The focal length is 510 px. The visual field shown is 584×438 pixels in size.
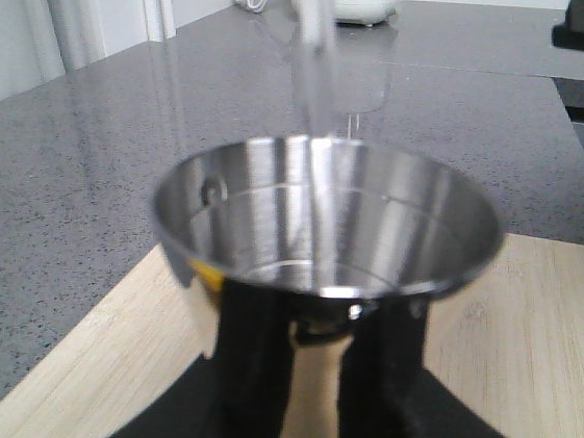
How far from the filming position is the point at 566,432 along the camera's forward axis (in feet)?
0.71

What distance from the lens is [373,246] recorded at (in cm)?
14.8

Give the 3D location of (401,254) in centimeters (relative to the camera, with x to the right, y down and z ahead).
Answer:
(3.0, 1.0, 14.2)

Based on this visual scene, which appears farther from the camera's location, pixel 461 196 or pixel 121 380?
pixel 121 380

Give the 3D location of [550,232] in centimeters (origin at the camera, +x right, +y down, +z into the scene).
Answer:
(18.9, 1.0, 37.5)

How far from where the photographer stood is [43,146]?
0.49 metres

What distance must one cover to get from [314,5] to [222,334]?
0.284 ft

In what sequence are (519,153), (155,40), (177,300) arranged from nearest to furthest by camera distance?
1. (177,300)
2. (519,153)
3. (155,40)

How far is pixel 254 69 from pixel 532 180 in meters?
0.42

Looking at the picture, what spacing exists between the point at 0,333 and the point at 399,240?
243 millimetres

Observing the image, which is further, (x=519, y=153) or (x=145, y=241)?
(x=519, y=153)

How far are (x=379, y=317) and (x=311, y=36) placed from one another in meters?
0.08

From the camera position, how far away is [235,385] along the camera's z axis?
8.0 centimetres

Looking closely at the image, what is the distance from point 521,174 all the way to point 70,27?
1.950 feet

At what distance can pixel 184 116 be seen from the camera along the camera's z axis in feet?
1.86

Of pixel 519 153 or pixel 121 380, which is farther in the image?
pixel 519 153

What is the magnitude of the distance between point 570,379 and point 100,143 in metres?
0.43

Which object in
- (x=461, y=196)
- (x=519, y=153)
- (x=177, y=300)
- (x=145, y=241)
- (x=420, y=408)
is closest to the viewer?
(x=420, y=408)

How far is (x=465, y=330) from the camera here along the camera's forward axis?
264mm

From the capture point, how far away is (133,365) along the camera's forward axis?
0.25 m

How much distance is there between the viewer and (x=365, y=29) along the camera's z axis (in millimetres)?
948

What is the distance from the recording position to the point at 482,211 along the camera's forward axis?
0.12 meters

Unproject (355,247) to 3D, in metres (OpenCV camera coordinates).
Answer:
(0.019, 0.008, 0.151)
